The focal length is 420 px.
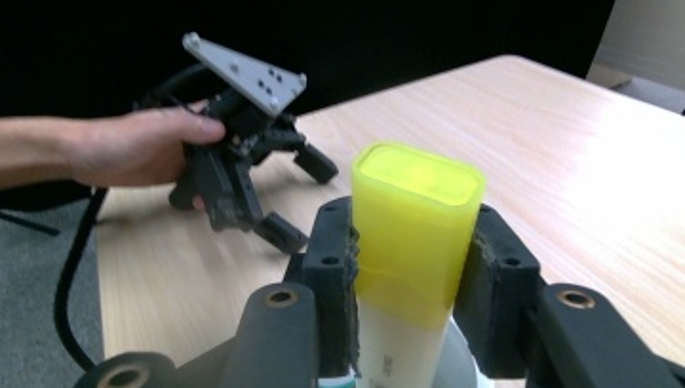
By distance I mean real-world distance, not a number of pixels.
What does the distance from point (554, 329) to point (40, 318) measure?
1404 mm

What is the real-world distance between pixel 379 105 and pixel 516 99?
0.174 m

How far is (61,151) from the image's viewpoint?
1.028 ft

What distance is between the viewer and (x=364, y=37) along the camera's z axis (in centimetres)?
93.7

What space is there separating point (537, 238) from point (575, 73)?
47.09 inches

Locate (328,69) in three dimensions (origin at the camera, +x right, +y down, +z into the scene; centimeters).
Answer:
(-3.0, -28.1, 94.6)

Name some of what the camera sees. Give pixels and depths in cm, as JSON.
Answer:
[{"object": "yellow cap", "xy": [417, 215], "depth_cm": 7.8}]

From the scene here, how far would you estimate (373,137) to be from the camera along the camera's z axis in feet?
1.549

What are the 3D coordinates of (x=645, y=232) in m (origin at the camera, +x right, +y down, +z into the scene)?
(0.242, 0.031, 0.313)

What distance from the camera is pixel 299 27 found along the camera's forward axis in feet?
2.875

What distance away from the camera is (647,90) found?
1.850 m

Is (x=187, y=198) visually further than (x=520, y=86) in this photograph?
No

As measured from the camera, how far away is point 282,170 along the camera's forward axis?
43.7 cm

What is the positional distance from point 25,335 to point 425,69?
123.4 cm

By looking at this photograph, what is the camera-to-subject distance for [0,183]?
32.1 cm

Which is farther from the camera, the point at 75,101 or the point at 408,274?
the point at 75,101

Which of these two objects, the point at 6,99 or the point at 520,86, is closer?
the point at 520,86

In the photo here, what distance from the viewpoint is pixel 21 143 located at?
0.312 metres
